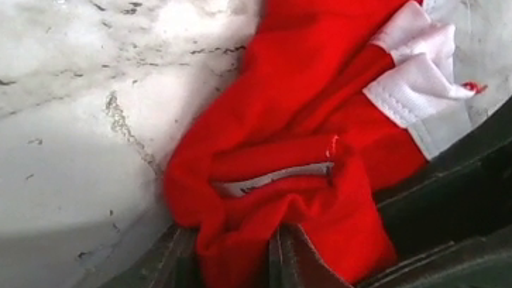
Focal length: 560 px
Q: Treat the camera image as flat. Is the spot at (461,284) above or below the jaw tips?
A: In the camera image, the spot at (461,284) is below the jaw tips.
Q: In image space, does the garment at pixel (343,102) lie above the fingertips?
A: Yes.
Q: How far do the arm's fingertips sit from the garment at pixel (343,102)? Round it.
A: Looks like 0.05 m.
